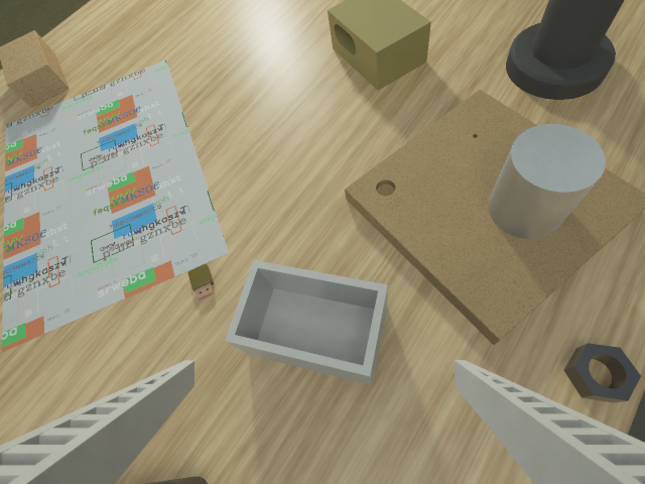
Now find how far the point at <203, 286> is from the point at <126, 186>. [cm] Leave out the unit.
15.6
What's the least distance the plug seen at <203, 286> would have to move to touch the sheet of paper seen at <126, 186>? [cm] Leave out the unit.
0.5
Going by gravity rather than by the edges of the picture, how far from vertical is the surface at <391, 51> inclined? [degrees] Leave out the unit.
1
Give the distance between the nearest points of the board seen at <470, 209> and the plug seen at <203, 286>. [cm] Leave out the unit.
13.5
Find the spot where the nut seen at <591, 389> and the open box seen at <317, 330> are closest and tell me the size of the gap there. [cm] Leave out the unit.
12.2
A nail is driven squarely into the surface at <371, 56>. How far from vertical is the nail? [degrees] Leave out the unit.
90
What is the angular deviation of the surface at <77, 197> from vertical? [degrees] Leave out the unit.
90
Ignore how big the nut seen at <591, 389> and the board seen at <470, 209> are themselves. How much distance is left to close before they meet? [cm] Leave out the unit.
3.5
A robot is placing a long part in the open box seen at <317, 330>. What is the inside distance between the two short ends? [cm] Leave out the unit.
8.6
